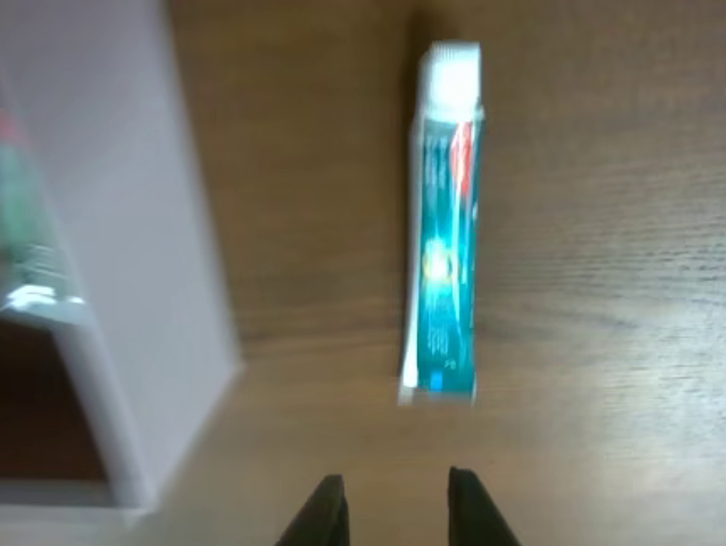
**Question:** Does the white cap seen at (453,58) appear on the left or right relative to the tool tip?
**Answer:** Right

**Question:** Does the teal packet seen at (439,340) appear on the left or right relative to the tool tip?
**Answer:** Right

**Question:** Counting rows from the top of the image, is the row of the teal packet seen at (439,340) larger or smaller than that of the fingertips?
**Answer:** Smaller

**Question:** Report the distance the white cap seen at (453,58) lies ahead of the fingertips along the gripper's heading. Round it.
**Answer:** 14 centimeters

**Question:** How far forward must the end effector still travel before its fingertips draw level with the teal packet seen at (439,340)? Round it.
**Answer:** 14 centimeters

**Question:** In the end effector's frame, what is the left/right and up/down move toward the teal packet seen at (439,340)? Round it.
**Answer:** Right: 2 centimeters and down: 5 centimeters

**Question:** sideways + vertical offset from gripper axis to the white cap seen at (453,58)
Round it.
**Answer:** Right: 2 centimeters and up: 7 centimeters

